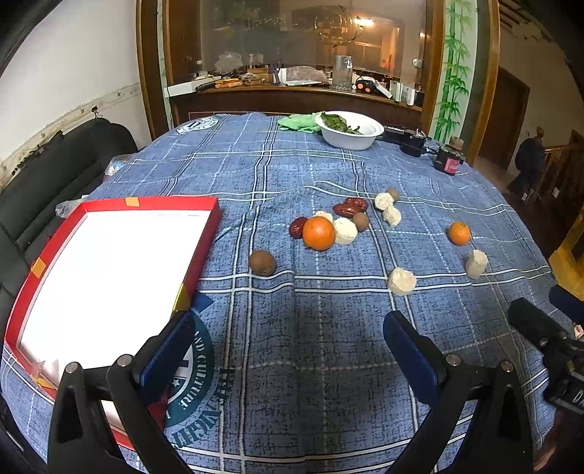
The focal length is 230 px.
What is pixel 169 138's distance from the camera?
1.592ft

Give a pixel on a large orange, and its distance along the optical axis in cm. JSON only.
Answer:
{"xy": [318, 233], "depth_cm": 21.5}

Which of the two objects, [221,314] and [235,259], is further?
[235,259]

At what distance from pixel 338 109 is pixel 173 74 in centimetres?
88.5

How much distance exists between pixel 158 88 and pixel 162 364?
1.55 metres

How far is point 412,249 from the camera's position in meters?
0.24

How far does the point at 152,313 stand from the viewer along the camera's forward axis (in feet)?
0.56

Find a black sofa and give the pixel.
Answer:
[43,164]

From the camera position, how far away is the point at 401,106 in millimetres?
642

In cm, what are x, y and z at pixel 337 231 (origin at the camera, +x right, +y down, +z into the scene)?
(5.0, -1.6, 23.2)

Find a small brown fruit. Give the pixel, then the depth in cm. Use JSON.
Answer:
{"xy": [361, 221], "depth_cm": 24.4}

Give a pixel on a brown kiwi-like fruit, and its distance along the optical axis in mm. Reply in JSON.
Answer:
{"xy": [262, 263], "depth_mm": 197}

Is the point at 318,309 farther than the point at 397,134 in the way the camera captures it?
No

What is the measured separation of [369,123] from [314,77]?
0.63m

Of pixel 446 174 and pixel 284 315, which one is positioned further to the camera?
pixel 446 174

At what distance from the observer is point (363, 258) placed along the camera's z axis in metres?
0.23

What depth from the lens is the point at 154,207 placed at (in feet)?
0.85

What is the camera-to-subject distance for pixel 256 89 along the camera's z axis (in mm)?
726

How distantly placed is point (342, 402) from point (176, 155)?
0.51m

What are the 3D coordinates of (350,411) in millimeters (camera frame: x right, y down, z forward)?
(43, 116, 123)

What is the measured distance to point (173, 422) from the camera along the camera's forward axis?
109 millimetres
